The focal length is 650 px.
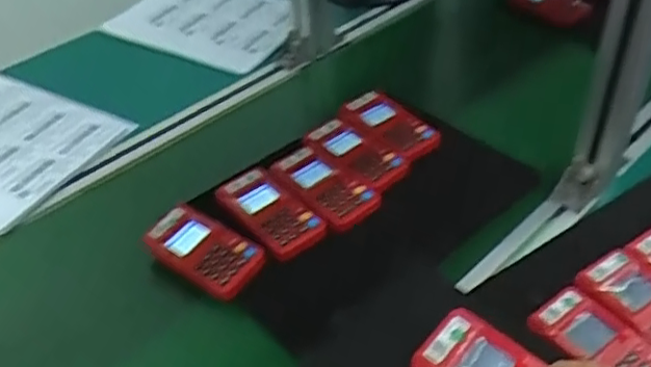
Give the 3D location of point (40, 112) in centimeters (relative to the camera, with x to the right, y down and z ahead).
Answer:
(-37.7, -9.3, 85.8)

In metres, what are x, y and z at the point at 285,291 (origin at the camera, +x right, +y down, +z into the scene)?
(-0.038, 0.102, 0.615)

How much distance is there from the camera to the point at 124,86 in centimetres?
102.7

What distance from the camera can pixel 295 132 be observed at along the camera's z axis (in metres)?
1.09

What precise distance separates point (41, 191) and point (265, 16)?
0.48 m

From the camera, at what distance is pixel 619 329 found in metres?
0.53

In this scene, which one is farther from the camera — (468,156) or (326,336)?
(468,156)

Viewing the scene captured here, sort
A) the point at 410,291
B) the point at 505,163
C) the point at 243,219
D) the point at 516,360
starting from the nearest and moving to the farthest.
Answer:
the point at 516,360, the point at 410,291, the point at 243,219, the point at 505,163

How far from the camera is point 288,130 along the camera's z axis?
42.19 inches

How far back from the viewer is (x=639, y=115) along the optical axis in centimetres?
65.1

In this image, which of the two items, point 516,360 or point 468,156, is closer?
point 516,360

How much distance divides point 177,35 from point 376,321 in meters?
0.64

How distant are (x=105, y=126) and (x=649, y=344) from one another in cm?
66.3

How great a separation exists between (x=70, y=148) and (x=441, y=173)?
18.00 inches

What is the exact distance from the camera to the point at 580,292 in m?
0.56

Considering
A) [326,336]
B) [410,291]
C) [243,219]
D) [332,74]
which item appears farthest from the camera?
[332,74]

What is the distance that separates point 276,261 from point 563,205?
11.89 inches

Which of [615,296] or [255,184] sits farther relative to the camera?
[255,184]

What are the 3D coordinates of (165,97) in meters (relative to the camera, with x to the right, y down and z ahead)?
(-0.251, -0.136, 1.023)

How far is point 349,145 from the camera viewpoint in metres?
0.75

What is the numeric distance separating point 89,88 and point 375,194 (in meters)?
0.58

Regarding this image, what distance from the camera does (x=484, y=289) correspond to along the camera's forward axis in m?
0.57

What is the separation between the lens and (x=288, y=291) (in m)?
0.61
